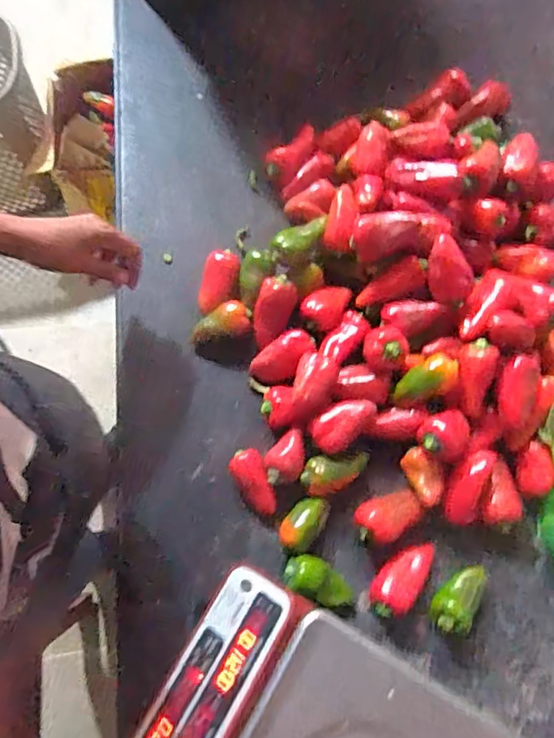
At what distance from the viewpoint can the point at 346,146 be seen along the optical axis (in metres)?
0.718

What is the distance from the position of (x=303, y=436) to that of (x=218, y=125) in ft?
1.544

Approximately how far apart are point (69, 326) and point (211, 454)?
966 mm

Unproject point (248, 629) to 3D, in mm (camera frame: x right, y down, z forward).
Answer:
(-27, 248, 502)

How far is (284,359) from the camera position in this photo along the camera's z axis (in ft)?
2.037

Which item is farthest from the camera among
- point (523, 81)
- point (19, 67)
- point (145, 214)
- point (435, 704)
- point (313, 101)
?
point (19, 67)

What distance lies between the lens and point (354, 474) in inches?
23.57

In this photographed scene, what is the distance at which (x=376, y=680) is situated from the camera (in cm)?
45.5

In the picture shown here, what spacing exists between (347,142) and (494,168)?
197 millimetres

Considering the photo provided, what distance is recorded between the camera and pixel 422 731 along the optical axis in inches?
17.71

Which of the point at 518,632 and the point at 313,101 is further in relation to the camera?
the point at 313,101

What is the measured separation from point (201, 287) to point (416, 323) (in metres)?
0.265

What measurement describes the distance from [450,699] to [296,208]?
0.558 meters

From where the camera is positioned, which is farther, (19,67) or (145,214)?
(19,67)

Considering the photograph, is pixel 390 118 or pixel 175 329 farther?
pixel 390 118

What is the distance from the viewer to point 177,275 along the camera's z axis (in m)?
0.674

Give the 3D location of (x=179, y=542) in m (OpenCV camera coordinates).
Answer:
(-0.107, 0.190, 0.576)

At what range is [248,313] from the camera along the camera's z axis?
63.3 centimetres

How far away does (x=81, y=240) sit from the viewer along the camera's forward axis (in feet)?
1.755

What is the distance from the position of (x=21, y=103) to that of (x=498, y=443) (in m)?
1.285

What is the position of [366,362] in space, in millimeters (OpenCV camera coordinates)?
(105, -8, 614)

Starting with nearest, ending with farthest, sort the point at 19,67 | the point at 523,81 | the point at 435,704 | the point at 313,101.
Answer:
the point at 435,704
the point at 523,81
the point at 313,101
the point at 19,67

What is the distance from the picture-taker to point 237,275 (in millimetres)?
658
